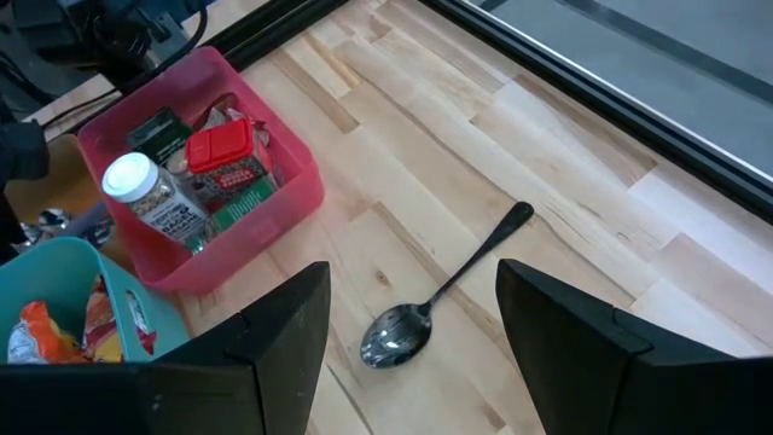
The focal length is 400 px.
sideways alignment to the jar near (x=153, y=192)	0.22 m to the left
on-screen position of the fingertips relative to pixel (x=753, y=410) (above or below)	above
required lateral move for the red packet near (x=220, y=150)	left
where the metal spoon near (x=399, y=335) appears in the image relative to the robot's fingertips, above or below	below
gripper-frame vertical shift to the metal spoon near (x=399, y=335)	0.15 m down
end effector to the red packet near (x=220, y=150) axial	0.27 m
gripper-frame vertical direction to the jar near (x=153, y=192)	down
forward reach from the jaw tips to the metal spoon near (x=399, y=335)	0.18 m
